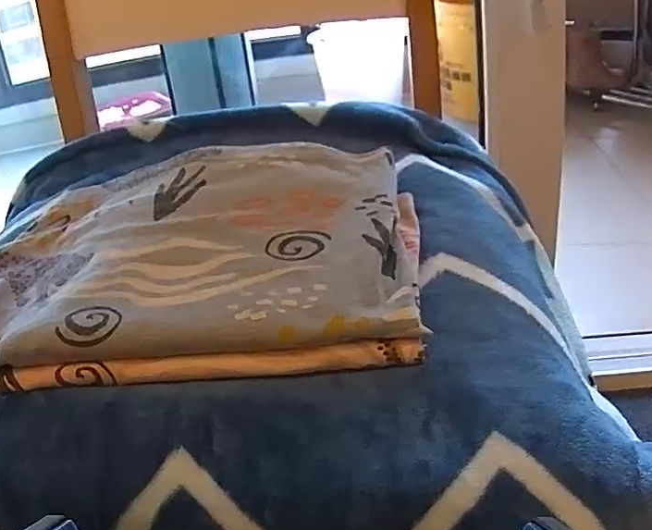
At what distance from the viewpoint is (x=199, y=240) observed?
0.411 m

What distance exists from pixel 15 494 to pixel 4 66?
7.388ft

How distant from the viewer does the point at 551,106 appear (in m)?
0.729

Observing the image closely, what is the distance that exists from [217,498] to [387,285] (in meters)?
0.143

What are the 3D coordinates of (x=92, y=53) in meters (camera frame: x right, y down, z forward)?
(-0.224, -0.214, 0.632)

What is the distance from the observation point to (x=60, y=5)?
0.604 m

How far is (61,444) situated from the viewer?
33.3cm

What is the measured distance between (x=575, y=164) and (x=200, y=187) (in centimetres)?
146.2

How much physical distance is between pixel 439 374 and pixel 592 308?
36.70 inches

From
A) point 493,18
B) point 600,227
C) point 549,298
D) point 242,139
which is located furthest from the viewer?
point 600,227

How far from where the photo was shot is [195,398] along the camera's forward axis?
1.129 feet

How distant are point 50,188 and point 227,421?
0.381 metres

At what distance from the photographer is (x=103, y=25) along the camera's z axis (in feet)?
2.023

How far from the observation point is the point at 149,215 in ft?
1.437

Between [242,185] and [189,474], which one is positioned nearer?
[189,474]

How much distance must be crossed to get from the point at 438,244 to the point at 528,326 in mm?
95

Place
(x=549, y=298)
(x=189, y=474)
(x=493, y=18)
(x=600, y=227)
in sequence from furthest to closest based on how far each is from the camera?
(x=600, y=227)
(x=493, y=18)
(x=549, y=298)
(x=189, y=474)

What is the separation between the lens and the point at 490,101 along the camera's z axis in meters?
0.728

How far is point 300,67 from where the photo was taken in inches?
88.22

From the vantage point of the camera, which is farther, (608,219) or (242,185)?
(608,219)

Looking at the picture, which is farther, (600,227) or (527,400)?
(600,227)

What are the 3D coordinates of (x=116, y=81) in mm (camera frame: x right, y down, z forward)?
(-675, -619, 2156)

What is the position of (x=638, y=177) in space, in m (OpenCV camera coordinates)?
(0.785, -0.242, 1.615)
